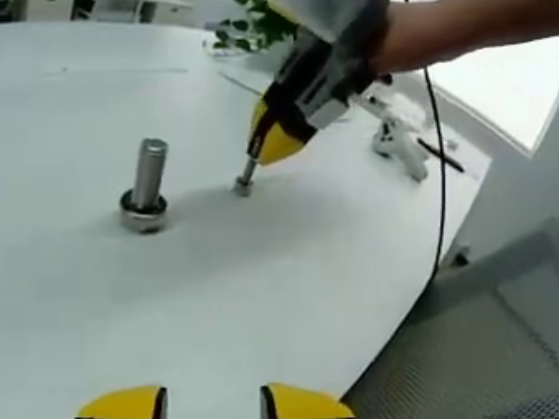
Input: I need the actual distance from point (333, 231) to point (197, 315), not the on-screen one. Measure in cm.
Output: 18.8
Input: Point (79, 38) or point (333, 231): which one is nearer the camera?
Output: point (333, 231)
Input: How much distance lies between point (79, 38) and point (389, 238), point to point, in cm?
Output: 80.3
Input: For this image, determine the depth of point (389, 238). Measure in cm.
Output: 39.5
